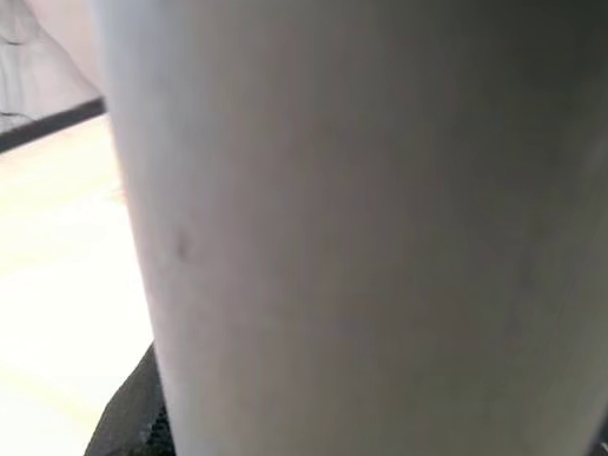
What depth does the camera see the leg at x=375, y=245 at?
Options: 12.0 cm | 7.5 cm | 4.7 cm
Answer: 4.7 cm
How far into the scene is the spot at pixel x=502, y=10, counting from the camera?
Options: 4.0 cm | 1.9 cm
Answer: 4.0 cm
Less than 3.8 cm from the camera: is that where the spot at pixel x=568, y=305 is?
Options: Yes | No
Answer: No
What's the z-distance of the spot at pixel x=460, y=19 from the camera?
Options: 4.0 cm | 2.6 cm
Answer: 4.0 cm
Say the depth of the spot at pixel x=570, y=185.
Options: 2.7 cm | 4.7 cm | 8.0 cm
Answer: 4.7 cm
distance the spot at pixel x=570, y=185 and the leg at x=375, y=245
Answer: 1.9 cm.
So how far away from us is the spot at pixel x=130, y=444 in this picture?
Options: 5.9 cm | 1.4 cm | 12.0 cm | 2.9 cm
Answer: 5.9 cm
